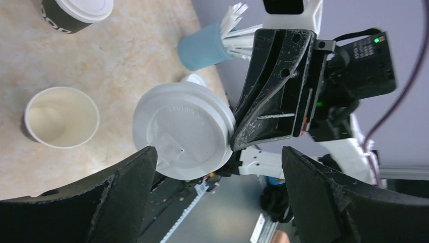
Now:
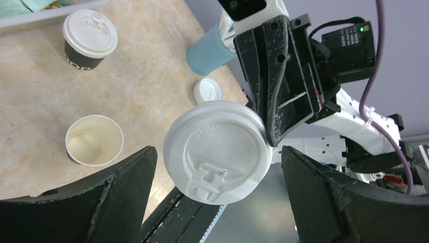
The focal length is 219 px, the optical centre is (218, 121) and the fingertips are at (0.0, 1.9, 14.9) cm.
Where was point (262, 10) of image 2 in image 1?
[296, 15]
